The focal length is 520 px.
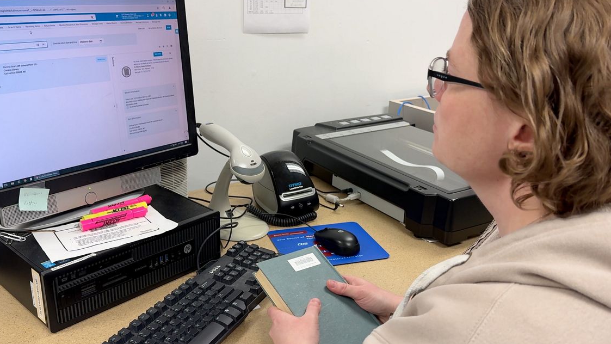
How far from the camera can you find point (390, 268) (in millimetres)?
1069

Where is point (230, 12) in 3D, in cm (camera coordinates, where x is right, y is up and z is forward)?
(-20, 42, 135)

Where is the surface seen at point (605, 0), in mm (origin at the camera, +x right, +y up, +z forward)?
(331, 189, 578)

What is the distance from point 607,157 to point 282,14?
40.7 inches

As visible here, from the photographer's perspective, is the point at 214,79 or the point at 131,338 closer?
the point at 131,338

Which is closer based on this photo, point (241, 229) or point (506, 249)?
point (506, 249)

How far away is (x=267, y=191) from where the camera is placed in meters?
1.24

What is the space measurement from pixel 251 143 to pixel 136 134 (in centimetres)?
55

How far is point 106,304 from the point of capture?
87 cm

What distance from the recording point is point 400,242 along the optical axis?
118cm

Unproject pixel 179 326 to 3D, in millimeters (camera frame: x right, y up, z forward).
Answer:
(-191, -235, 785)

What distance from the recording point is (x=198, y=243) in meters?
1.00

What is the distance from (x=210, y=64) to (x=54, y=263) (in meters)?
0.72

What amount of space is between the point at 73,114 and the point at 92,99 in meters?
0.04

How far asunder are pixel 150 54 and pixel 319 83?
71cm

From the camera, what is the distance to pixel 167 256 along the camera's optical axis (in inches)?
37.4

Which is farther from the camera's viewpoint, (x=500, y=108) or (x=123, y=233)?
(x=123, y=233)

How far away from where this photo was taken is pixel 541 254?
0.57 m

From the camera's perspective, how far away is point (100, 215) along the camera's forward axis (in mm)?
943

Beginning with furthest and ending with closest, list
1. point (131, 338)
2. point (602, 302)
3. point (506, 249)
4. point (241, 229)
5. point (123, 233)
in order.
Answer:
1. point (241, 229)
2. point (123, 233)
3. point (131, 338)
4. point (506, 249)
5. point (602, 302)

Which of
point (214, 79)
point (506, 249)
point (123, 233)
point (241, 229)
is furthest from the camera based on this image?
point (214, 79)

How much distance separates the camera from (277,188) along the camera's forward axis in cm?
120

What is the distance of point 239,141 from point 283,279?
354 millimetres
